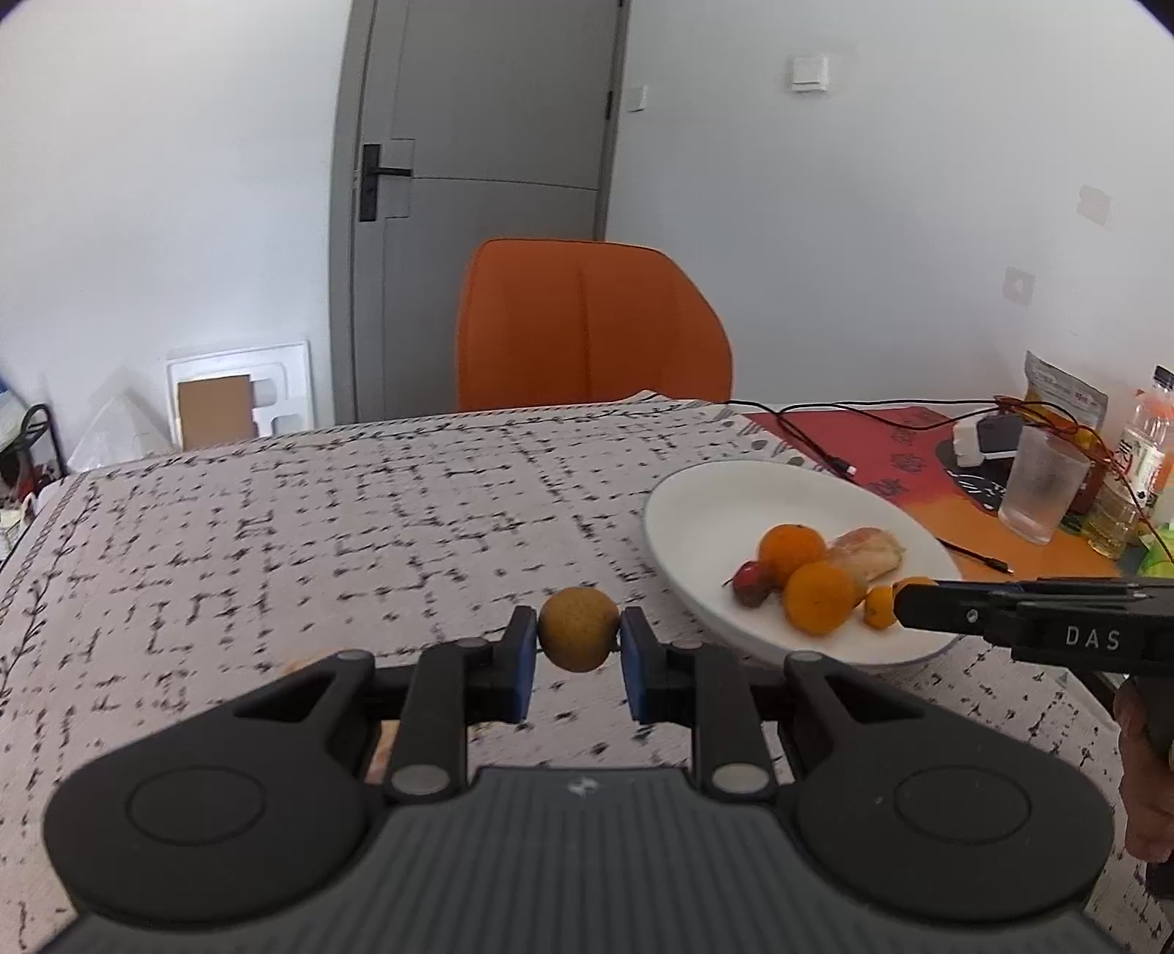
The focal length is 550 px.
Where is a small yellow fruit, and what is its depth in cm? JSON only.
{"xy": [577, 621], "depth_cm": 14.0}
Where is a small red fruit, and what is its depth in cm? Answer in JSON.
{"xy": [752, 584], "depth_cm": 28.6}
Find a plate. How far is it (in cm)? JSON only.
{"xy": [706, 518], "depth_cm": 34.9}
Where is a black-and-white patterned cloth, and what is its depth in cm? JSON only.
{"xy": [177, 581], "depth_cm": 25.4}
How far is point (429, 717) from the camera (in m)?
0.07
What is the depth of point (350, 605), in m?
0.26
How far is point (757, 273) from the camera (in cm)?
115.2
